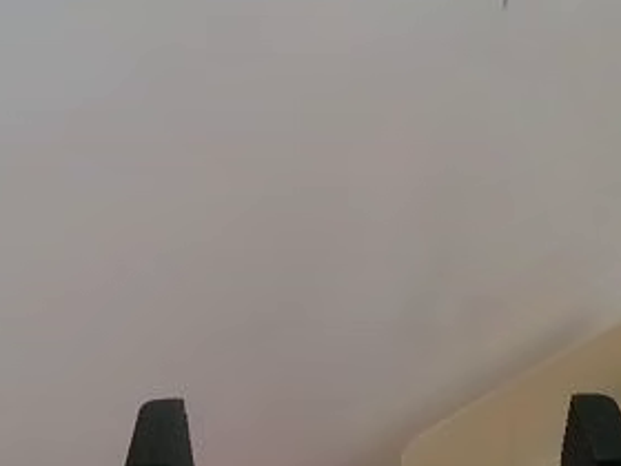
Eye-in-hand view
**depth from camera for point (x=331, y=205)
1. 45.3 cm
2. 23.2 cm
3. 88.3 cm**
1

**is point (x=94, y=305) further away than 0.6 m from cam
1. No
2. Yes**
1

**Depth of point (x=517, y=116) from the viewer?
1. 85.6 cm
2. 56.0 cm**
2

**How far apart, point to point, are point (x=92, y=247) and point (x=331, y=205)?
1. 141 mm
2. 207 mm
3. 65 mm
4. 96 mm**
1

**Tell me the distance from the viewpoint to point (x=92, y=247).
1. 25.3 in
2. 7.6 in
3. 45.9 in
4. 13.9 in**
4

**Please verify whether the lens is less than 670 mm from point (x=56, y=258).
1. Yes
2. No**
1

